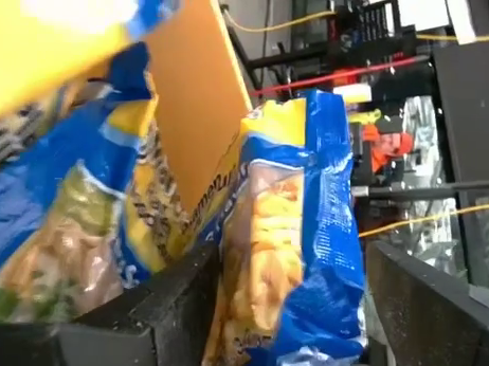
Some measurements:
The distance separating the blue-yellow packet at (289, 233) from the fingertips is 2 cm.
